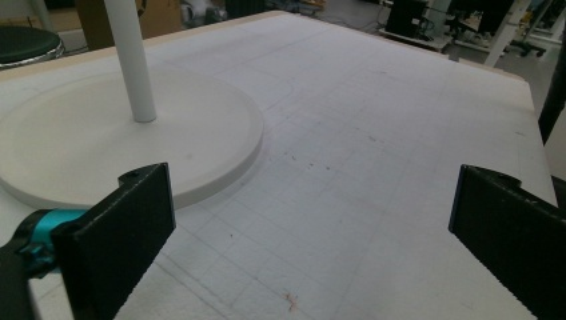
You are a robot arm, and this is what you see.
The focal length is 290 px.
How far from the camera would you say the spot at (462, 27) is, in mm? 3026 mm
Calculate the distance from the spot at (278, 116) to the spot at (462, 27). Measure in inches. 140.6 in
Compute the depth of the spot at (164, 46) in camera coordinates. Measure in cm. 44.9 cm
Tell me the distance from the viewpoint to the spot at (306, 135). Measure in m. 0.296 m
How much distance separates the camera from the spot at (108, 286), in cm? 6.4 cm
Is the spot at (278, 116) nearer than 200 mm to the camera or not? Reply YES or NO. NO
